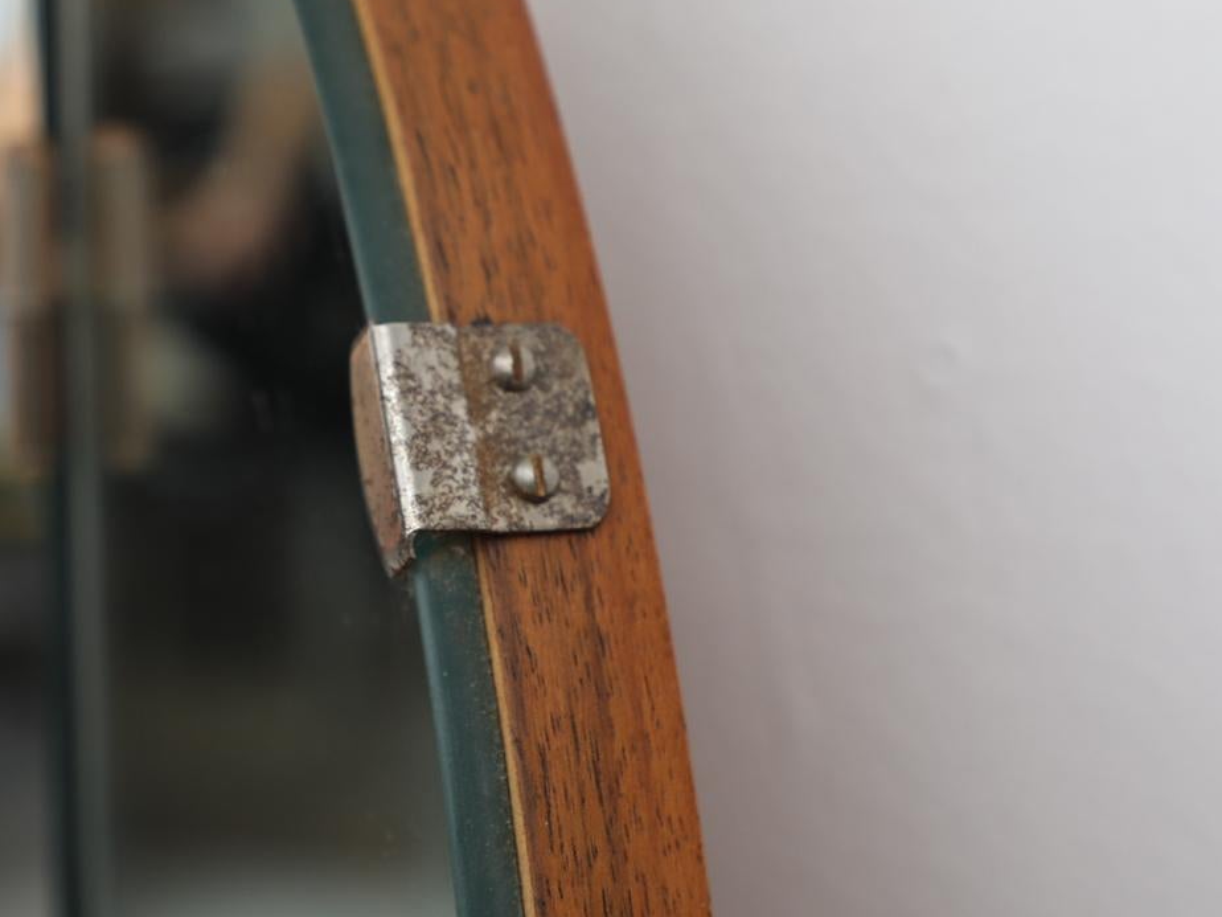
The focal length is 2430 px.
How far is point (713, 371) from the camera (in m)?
0.269
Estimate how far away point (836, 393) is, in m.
0.260
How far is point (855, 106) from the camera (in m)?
0.255
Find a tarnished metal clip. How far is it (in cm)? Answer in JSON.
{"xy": [475, 432], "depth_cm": 20.5}
